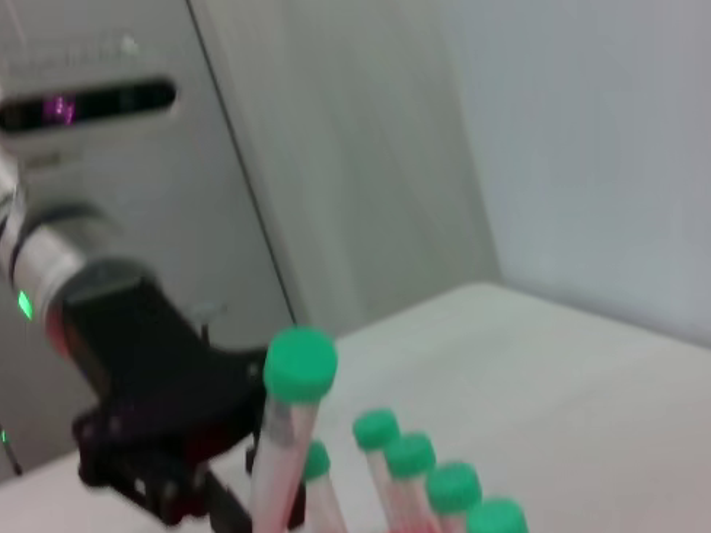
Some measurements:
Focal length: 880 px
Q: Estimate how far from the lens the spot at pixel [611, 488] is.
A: 53.5 cm
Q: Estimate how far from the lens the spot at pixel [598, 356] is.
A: 70.8 cm
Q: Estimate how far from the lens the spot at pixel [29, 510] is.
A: 73.2 cm
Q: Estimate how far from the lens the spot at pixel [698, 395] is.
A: 60.7 cm
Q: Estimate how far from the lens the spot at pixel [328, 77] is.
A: 150.4 cm
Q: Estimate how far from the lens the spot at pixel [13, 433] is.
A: 220.8 cm
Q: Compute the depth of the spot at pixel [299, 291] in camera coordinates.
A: 215.6 cm
